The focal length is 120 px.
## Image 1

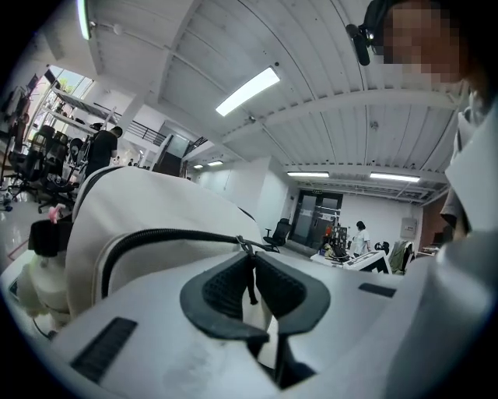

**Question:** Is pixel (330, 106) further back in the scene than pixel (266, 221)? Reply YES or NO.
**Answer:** NO.

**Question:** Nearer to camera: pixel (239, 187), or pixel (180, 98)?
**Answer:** Pixel (180, 98).

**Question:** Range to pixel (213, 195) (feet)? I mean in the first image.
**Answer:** 0.8 feet.

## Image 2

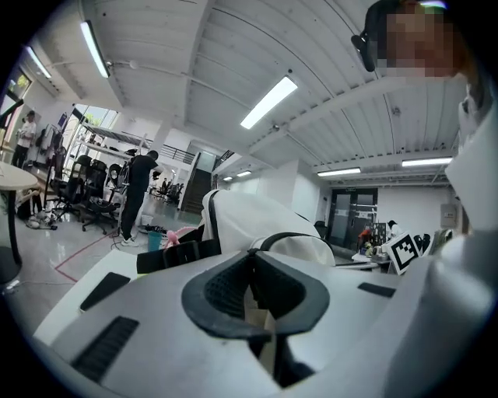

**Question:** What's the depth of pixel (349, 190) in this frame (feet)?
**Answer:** 12.4 feet.

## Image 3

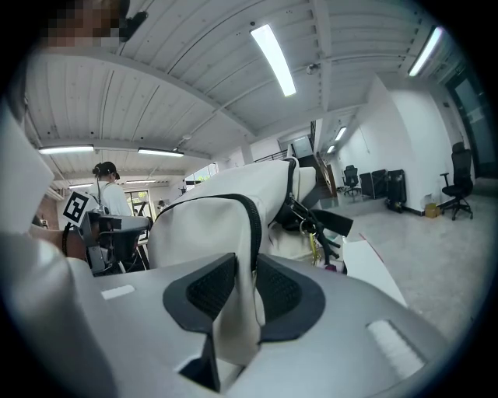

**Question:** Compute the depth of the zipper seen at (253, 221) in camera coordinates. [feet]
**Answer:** 0.4 feet.

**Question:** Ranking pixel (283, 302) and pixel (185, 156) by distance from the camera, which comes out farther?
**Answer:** Pixel (185, 156).

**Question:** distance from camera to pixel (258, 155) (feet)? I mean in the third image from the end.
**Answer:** 12.1 feet.

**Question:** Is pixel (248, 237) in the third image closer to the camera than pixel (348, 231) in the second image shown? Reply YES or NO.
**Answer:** YES.

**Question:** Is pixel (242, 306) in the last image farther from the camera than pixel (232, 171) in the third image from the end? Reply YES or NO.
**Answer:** NO.

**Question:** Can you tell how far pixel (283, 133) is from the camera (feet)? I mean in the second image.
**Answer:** 7.2 feet.

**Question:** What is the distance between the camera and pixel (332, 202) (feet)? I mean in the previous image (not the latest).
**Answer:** 14.4 feet.

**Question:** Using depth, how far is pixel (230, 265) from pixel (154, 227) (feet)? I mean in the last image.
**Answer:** 0.6 feet.

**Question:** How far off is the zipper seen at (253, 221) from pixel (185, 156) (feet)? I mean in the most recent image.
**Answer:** 13.8 feet.

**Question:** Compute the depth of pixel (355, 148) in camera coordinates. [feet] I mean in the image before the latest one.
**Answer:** 6.8 feet.

